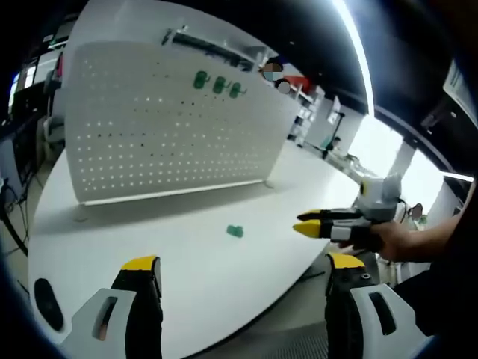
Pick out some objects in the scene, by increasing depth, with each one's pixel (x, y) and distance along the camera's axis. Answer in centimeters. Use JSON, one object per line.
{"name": "white pegboard", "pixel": [141, 119], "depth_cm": 26.3}
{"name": "green plastic hook", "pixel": [202, 77], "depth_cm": 28.6}
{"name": "green plastic hook", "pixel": [219, 84], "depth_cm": 32.4}
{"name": "green plastic hook", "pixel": [235, 90], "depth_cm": 35.9}

